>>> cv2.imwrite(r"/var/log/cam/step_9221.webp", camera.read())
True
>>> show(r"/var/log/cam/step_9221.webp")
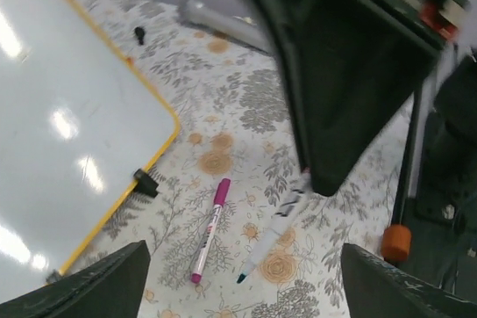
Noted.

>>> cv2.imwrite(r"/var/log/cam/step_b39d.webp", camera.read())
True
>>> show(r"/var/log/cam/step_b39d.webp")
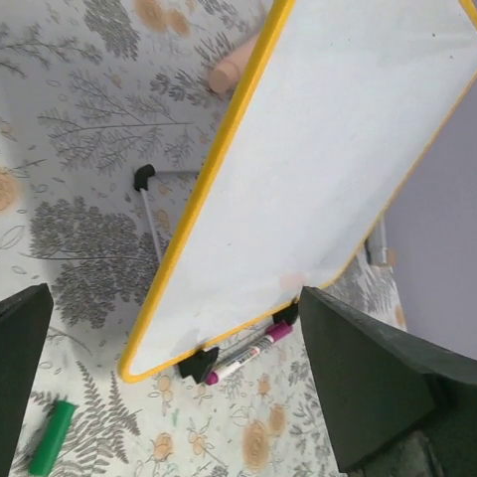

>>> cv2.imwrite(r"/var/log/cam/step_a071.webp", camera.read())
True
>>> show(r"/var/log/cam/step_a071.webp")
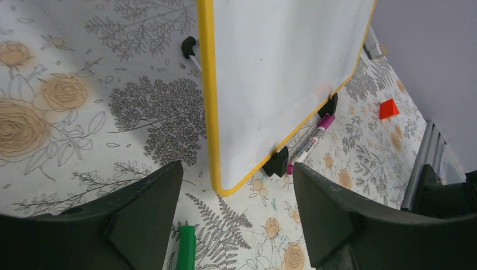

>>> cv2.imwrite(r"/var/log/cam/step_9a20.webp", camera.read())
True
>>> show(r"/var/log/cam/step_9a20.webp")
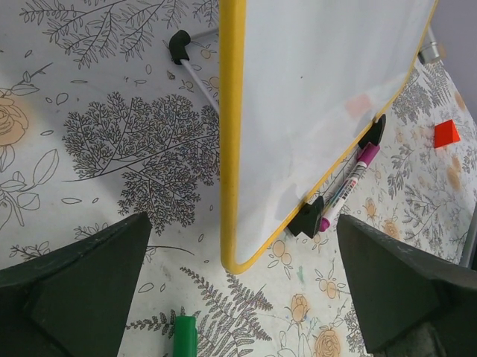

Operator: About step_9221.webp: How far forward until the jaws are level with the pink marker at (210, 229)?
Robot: The pink marker at (210, 229) is 17.4 cm ahead.
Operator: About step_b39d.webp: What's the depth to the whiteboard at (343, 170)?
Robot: Around 30.7 cm.
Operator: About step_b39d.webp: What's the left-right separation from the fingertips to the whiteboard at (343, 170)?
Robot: Close to 12.0 cm right.
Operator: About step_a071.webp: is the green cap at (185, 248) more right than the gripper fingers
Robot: no
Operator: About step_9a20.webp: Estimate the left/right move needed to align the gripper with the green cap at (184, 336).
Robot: My estimate is 3.0 cm left.
